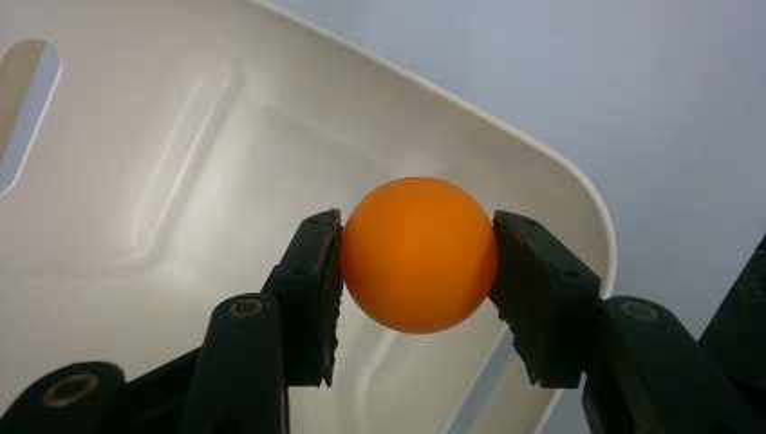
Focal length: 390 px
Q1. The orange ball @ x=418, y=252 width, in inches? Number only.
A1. 1.4

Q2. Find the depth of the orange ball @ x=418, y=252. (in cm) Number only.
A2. 7.6

